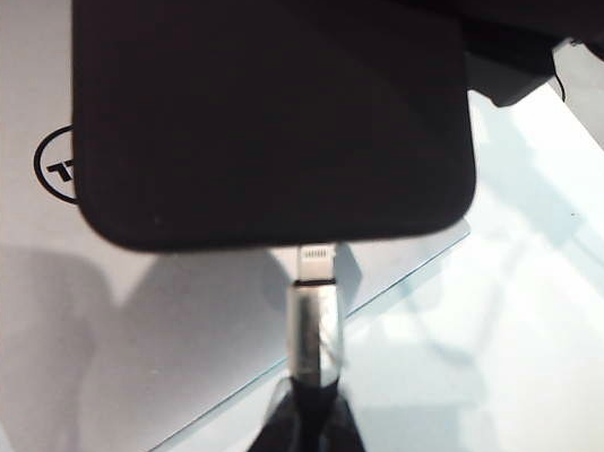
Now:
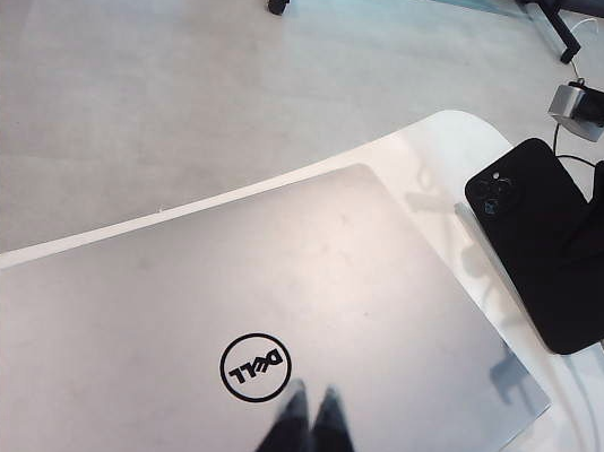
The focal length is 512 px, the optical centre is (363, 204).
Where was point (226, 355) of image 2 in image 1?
[45, 145]
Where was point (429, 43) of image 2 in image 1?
out of view
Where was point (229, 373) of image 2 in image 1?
[47, 167]
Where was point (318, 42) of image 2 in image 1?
out of view
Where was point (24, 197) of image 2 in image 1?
out of view
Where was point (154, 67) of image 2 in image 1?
out of view
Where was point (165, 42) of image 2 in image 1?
out of view
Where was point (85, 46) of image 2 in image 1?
out of view
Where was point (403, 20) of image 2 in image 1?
out of view
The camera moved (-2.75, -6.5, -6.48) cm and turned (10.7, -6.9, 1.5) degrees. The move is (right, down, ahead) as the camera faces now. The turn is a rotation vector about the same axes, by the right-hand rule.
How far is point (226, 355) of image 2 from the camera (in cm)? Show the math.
In image 1: (45, 145)
Lens distortion: small
With the camera's turn undone = (45, 145) rotated by (-10.7, 6.9, -1.5) degrees = (125, 249)
Shift in y = 249 - 355 = -106 px
Pixels from centre = 249 - 204 = 45 px
Depth = (focal length * move down - pixels from centre * move ahead) / shift = (512 * (-6.5) - 45 * (-6.48)) / (-106) = (-3328 - (-291.6)) / (-106) = -3036.4 / (-106) = 28.6 cm
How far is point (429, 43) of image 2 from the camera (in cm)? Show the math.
In image 1: out of view, so can't triangulate
Depth by eye ≈ 201.6 cm
